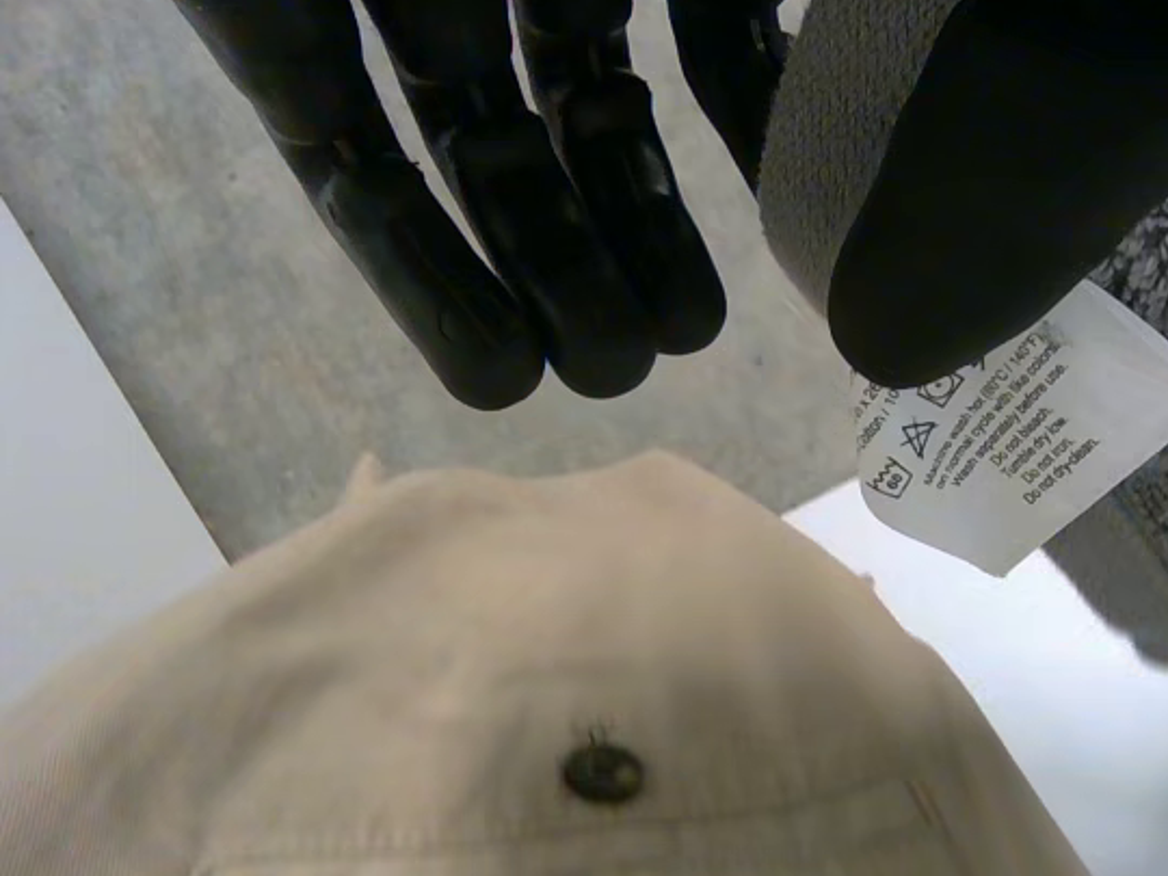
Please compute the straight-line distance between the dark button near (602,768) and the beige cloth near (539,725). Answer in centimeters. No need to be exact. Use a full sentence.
The beige cloth near (539,725) lies at a distance from the dark button near (602,768) of about 2 centimeters.
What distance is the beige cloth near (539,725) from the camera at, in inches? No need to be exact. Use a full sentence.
The camera sees the beige cloth near (539,725) at a depth of 7 inches.
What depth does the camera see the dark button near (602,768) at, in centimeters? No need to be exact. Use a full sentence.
Looking through the camera, the dark button near (602,768) is about 17 centimeters away.
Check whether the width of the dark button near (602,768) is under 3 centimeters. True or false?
true
